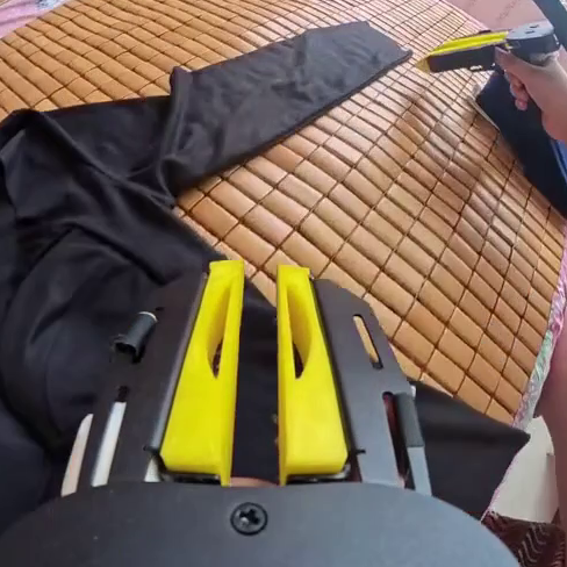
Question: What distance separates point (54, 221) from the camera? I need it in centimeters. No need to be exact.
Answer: Its depth is about 24 cm.

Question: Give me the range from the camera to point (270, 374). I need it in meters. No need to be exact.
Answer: Approximately 0.23 m.

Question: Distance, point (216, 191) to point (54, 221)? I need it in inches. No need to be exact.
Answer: Looks like 6 in.

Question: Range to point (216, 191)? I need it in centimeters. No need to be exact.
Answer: Roughly 28 cm from the viewpoint.

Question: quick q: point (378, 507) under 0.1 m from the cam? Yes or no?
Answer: Yes.

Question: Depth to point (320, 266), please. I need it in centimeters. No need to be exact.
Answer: The camera is 28 cm from point (320, 266).

